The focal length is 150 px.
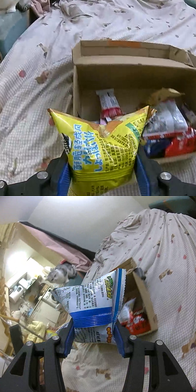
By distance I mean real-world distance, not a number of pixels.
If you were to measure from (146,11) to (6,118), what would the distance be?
1.16 meters

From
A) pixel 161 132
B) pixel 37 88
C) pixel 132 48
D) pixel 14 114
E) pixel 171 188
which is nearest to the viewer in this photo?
pixel 171 188

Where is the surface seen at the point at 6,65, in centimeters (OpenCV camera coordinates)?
(-27.8, -10.3, 39.1)

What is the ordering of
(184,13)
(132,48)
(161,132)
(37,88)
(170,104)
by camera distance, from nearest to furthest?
(161,132) < (170,104) < (37,88) < (132,48) < (184,13)

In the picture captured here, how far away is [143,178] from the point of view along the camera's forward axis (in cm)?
7.7

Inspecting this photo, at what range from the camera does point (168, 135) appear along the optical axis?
0.26 meters

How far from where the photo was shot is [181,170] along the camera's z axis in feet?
0.88

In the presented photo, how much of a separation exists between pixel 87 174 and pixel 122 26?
78.5 cm

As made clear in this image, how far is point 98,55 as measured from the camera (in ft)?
1.42

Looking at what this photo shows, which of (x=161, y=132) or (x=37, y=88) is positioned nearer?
(x=161, y=132)

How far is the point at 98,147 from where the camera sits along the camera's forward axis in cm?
9.0

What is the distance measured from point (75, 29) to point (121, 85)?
0.50 m

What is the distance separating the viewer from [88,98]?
35.8 centimetres

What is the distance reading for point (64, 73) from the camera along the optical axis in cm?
44.2

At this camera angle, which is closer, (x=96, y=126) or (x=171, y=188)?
(x=171, y=188)

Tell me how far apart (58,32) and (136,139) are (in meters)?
0.68

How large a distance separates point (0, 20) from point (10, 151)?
0.40 meters

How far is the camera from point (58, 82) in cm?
42.3

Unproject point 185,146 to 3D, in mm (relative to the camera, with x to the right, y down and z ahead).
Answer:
(181, 98, 261)

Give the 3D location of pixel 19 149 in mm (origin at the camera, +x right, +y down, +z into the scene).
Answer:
(-178, 112, 295)

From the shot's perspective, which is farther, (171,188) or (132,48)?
(132,48)

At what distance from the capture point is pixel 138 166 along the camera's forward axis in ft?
0.29

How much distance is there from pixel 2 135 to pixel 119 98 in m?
0.30
